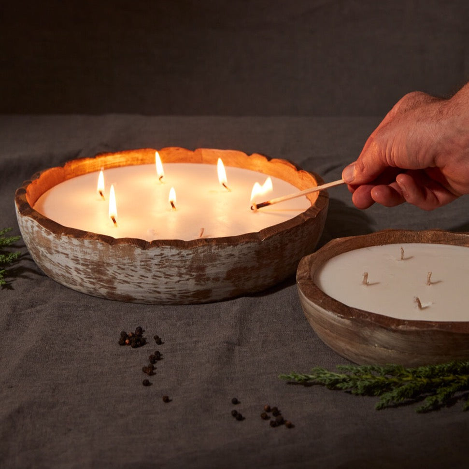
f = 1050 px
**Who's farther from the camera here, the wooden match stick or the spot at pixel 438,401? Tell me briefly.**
Looks like the wooden match stick.

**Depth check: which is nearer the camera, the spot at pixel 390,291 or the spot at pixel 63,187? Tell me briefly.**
The spot at pixel 390,291, I think.

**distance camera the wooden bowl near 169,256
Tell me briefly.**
927 mm, roughly.

